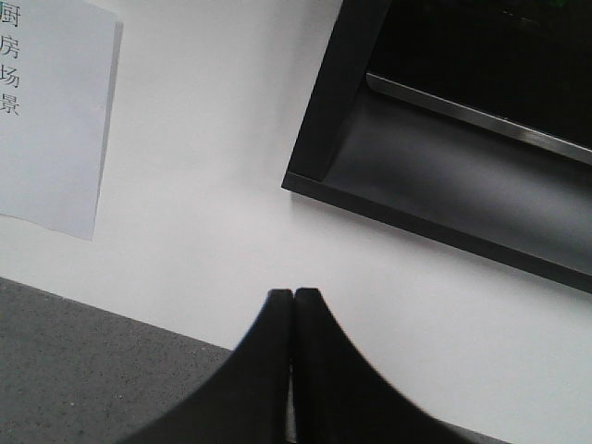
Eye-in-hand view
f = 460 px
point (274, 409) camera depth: 0.067 m.
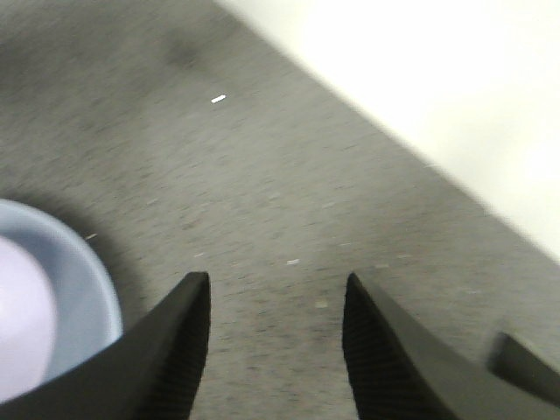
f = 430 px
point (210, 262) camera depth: 0.363 m.
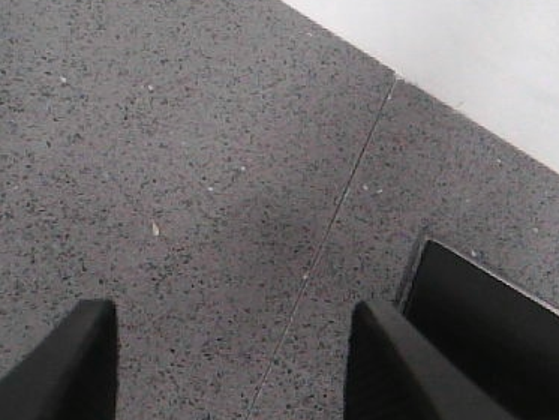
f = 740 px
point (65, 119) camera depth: 0.424 m.
